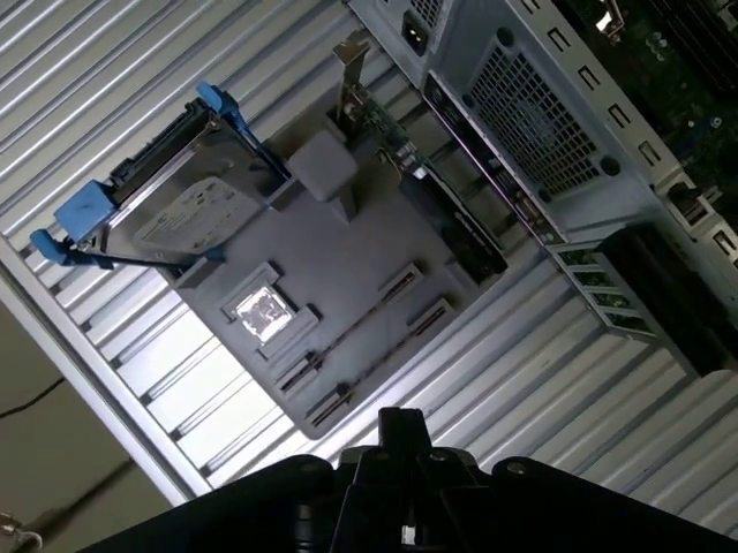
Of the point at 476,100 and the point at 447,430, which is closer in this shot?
the point at 476,100

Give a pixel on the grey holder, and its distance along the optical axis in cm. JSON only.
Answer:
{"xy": [347, 247], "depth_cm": 36.8}

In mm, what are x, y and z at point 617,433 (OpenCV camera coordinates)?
(209, 128, 380)

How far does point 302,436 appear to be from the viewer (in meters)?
0.381

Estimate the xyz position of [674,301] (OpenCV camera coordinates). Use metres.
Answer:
(0.157, 0.010, 0.233)

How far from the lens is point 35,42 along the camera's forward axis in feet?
1.226

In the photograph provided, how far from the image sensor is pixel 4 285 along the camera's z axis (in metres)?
0.375

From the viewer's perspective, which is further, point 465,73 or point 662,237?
point 465,73

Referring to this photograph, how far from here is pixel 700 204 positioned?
0.673 ft

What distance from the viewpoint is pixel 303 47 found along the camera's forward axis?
1.228 ft

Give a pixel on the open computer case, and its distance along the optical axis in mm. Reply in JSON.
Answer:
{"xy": [518, 104], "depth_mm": 255}

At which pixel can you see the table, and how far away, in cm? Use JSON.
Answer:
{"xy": [82, 70], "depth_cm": 37.5}

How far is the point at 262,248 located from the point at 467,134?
183 mm

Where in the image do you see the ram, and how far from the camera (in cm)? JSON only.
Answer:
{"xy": [348, 326], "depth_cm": 37.0}

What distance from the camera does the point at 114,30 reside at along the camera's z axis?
14.72 inches

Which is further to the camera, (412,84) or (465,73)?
(412,84)

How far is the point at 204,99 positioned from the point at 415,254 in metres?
0.203

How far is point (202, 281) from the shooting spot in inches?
14.51

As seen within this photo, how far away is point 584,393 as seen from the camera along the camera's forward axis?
0.379m

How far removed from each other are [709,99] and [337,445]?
414 millimetres

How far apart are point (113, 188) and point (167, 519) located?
18.9cm
